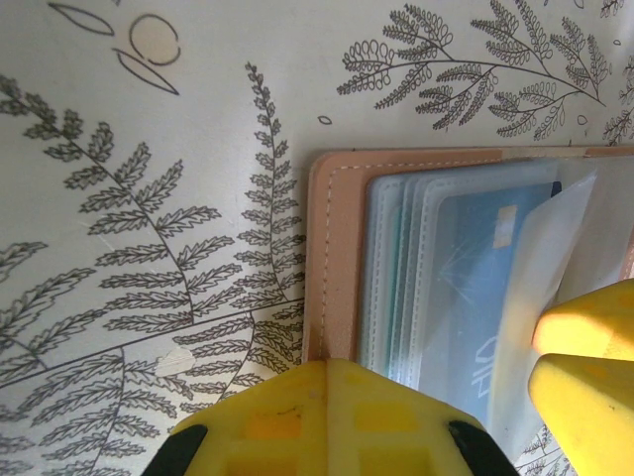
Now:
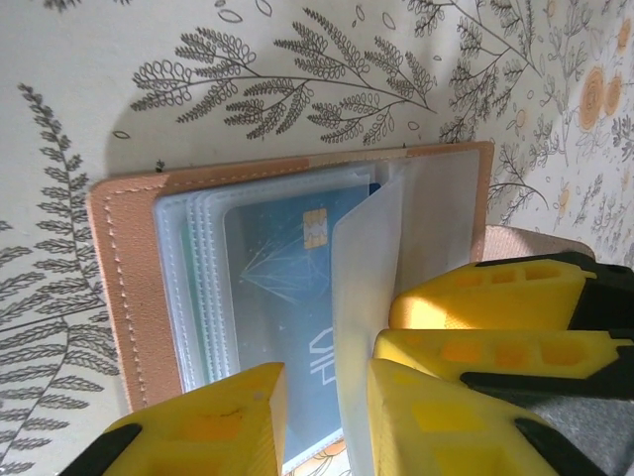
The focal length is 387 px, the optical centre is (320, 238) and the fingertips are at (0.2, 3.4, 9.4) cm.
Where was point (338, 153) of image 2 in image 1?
[523, 147]
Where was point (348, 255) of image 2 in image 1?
[524, 259]
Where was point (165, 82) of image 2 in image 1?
[370, 64]
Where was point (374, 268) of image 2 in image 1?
[544, 276]
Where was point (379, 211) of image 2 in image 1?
[561, 214]
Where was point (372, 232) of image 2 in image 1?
[550, 237]
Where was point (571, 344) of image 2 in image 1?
out of view
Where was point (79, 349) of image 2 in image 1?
[260, 346]
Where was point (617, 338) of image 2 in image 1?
out of view
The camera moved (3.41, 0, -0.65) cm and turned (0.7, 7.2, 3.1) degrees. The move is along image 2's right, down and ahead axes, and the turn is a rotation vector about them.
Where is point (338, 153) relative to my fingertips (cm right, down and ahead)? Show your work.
Match in image 1: (523, 147)
Lens distortion: small
Corrected for the turn = (523, 147) rotated by (-0.7, -7.2, -3.1) degrees = (459, 148)
Shift in x = 459 - 338 = 121 px
Pixels from centre = 459 - 320 = 139 px
Depth = (focal length * move right - pixels from centre * move ahead) / shift = (387 * 3.41 - 139 * (-0.65)) / 121 = (1319.67 - (-90.35)) / 121 = 1410.02 / 121 = 11.7 cm
Right of the camera = (x - centre x) * depth / focal length = (338 - 320) * 11.7 / 387 = 0.5 cm
Down from the camera = (y - centre y) * depth / focal length = (153 - 238) * 11.7 / 387 = -2.6 cm
Offset = (right, down, depth) - fingertips = (0.5, -2.6, 11.7) - (0.2, 3.4, 9.4) = (0.3, -6.0, 2.3) cm
Is that point where the fingertips would close? no
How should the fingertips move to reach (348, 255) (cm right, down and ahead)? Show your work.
Match in image 1: (524, 259)
Lens distortion: small
Corrected for the turn = (524, 259) rotated by (-0.7, -7.2, -3.1) degrees = (466, 253)
Shift in x = 466 - 348 = 118 px
Pixels from centre = 466 - 320 = 146 px
Depth = (focal length * move right - pixels from centre * move ahead) / shift = (387 * 3.41 - 146 * (-0.65)) / 118 = (1319.67 - (-94.9)) / 118 = 1414.57 / 118 = 12.0 cm
Right of the camera = (x - centre x) * depth / focal length = (348 - 320) * 12.0 / 387 = 0.9 cm
Down from the camera = (y - centre y) * depth / focal length = (255 - 238) * 12.0 / 387 = 0.5 cm
Offset = (right, down, depth) - fingertips = (0.9, 0.5, 12.0) - (0.2, 3.4, 9.4) = (0.7, -2.9, 2.6) cm
Is that point where the fingertips would close? no
